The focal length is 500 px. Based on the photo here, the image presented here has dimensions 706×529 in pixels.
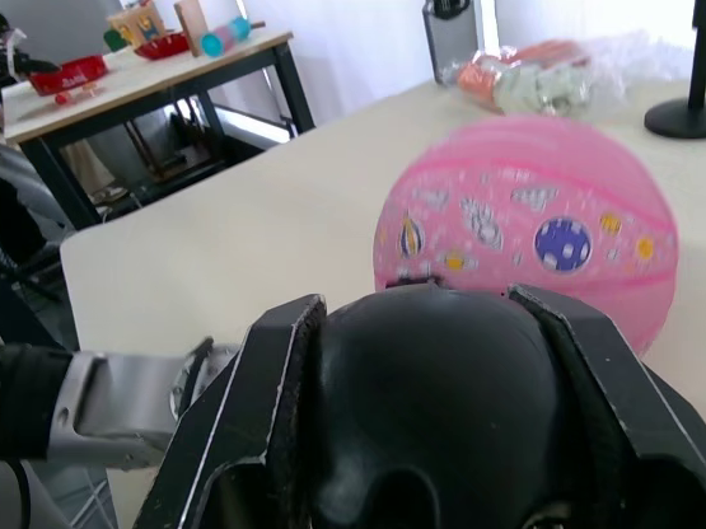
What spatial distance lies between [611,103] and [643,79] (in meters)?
0.065

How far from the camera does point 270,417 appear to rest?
2.39 inches

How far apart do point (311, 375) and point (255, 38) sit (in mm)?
1726

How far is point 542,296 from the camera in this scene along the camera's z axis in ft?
0.267

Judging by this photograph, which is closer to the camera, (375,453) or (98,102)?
(375,453)

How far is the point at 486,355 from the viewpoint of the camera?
65mm

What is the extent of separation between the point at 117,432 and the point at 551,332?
26.2cm

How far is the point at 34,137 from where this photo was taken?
4.218ft

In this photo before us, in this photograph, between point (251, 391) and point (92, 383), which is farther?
point (92, 383)

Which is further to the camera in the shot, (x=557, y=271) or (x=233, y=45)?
(x=233, y=45)

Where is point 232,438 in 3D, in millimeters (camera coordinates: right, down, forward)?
(-14, 21, 59)

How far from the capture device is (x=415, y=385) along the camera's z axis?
0.063 m

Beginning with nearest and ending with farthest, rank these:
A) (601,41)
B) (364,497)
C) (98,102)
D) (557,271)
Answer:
(364,497) → (557,271) → (601,41) → (98,102)

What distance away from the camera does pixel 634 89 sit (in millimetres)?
621

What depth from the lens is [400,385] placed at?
64 mm

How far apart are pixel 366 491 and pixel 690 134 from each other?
24.33 inches

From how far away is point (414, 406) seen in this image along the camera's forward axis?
6.2 centimetres

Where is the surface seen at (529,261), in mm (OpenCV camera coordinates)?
(83, -1, 229)

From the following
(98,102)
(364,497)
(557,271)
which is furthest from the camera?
(98,102)

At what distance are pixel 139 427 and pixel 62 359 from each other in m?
0.057

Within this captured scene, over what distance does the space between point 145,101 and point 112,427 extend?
1330mm

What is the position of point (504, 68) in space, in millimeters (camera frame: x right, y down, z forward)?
(213, -276, 690)

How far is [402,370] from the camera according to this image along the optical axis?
0.065 metres
